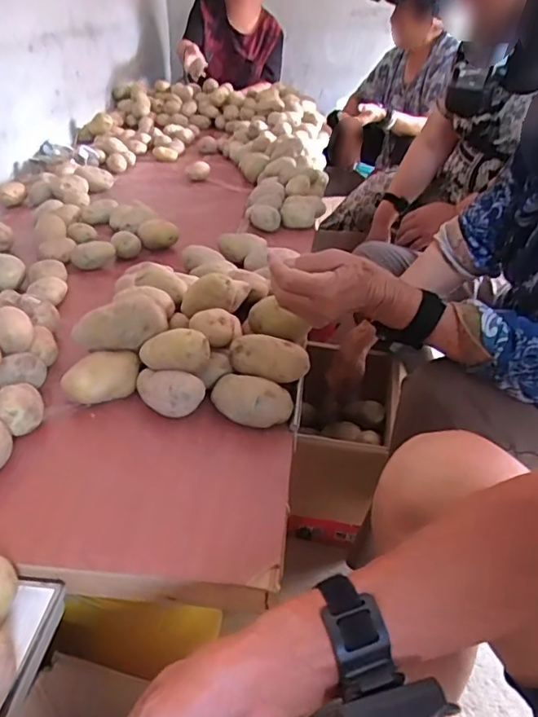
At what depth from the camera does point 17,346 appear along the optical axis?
2.179 ft

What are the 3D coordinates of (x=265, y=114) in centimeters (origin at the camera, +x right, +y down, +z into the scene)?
(-1.1, -73.5, 165.8)

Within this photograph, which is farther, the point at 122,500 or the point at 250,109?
the point at 250,109

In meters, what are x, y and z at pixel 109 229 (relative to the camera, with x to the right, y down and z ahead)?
(-0.316, -0.256, 1.092)

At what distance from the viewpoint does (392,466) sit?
1.587 ft

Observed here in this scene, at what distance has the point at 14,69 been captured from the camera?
53.08 inches

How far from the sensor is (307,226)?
116.2cm

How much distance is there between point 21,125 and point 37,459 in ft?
3.774

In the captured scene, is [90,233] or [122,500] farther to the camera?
[90,233]

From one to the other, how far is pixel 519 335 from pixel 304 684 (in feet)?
1.321

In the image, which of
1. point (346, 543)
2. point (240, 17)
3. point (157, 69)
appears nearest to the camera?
point (346, 543)

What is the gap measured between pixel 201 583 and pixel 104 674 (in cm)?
19.9

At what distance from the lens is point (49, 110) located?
1535 millimetres

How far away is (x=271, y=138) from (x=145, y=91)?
743 millimetres

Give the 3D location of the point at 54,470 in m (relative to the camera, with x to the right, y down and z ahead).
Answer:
(-0.220, 0.115, 0.564)

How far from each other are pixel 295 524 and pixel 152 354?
1.564 feet

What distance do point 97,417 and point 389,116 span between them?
1.417 meters

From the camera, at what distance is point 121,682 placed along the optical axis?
57.1 cm

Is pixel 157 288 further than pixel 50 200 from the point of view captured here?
No

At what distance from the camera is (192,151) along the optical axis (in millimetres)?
1615

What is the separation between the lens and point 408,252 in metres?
1.020

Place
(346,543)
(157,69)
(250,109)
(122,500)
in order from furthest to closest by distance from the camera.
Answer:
(157,69) > (250,109) > (346,543) > (122,500)

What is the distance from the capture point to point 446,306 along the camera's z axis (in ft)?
1.911
